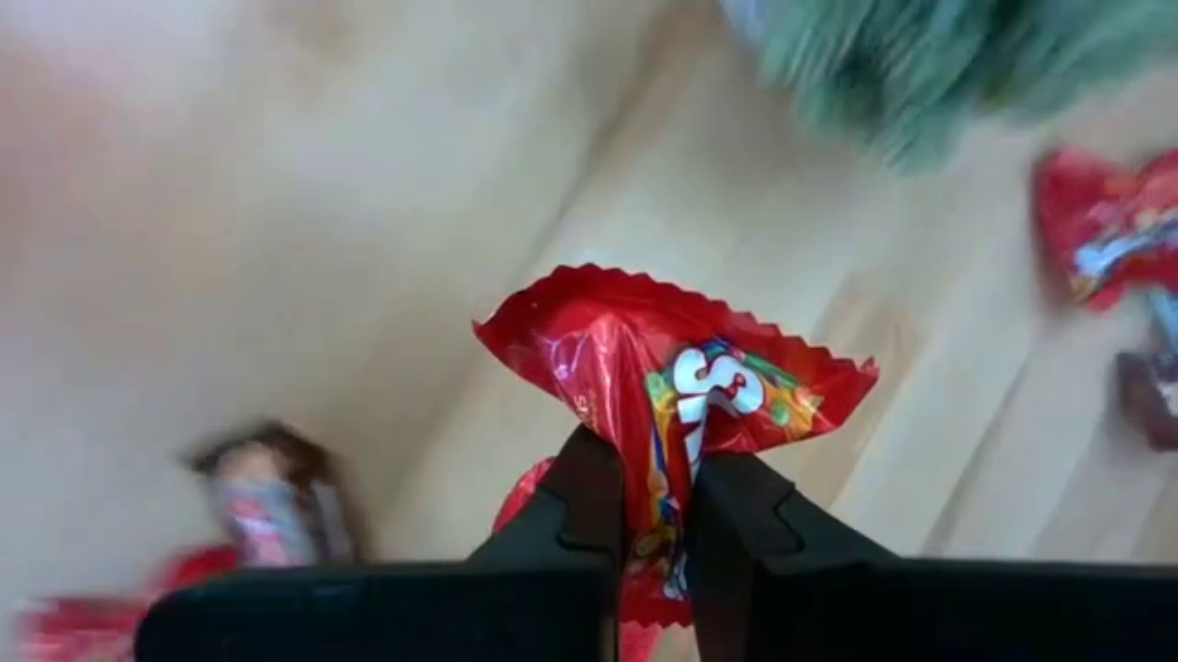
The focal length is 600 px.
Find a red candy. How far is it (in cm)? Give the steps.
Position in the image: (1107, 208)
Opposite edges: (1106, 160), (1106, 308)
Span in the image = 308 − 160 = 148 px
Actual span ≈ 5.9 cm
Distance from the camera = focal length × actual span ÷ span in the image = 600 × 5.9 ÷ 148 = 23.9 cm
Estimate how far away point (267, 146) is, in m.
0.181
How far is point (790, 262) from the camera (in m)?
0.217
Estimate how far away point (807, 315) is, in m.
0.219
